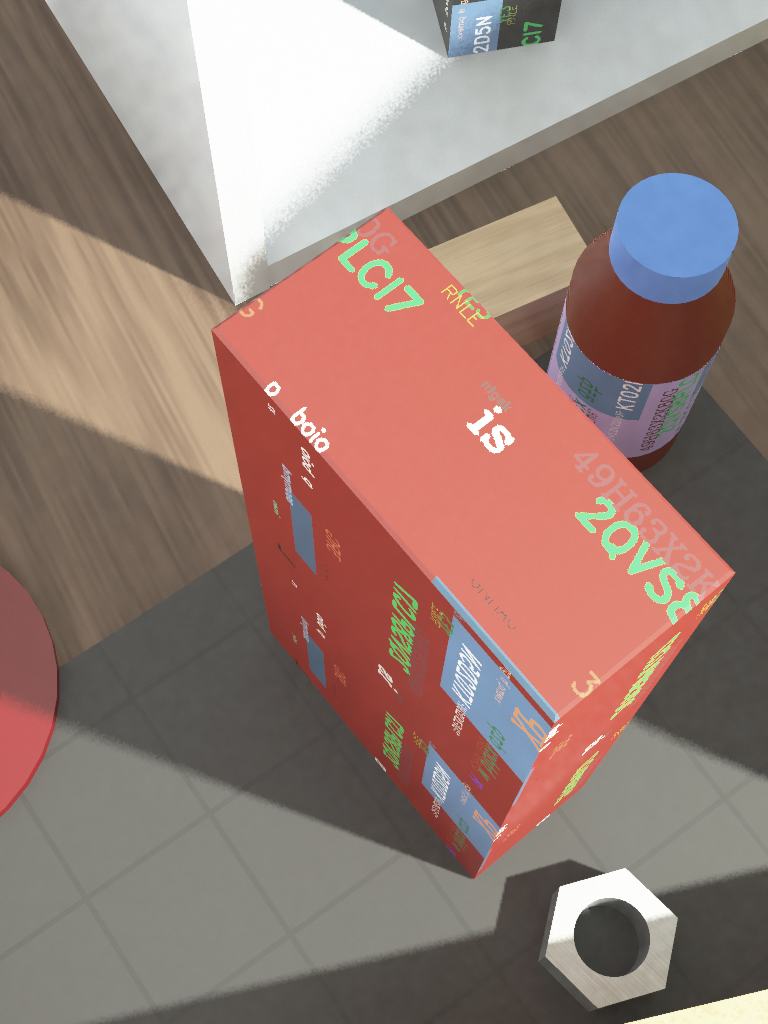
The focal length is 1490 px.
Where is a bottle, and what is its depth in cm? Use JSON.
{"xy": [648, 313], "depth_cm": 37.8}
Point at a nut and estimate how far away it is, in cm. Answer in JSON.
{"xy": [646, 925], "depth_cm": 39.6}
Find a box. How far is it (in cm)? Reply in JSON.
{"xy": [449, 537], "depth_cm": 25.1}
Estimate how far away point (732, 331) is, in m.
0.48
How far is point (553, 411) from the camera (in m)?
0.26
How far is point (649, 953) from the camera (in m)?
0.39
